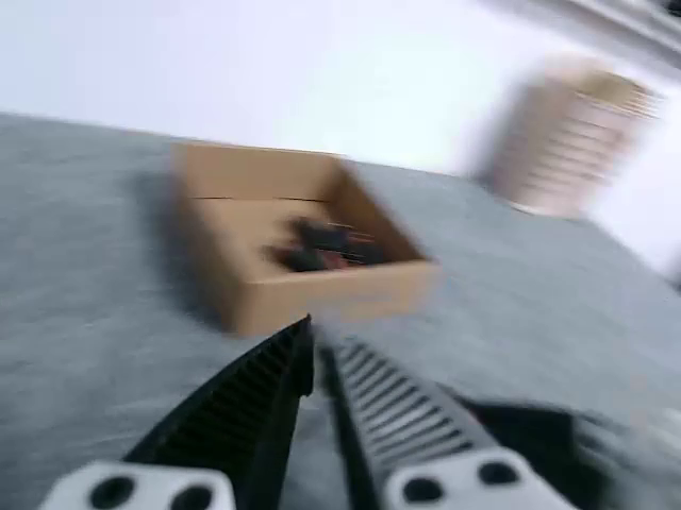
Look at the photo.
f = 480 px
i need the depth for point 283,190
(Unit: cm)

43.6 cm

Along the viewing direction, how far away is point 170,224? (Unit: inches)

14.3 in

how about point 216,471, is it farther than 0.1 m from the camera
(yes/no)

no

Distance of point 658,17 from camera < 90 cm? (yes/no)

yes

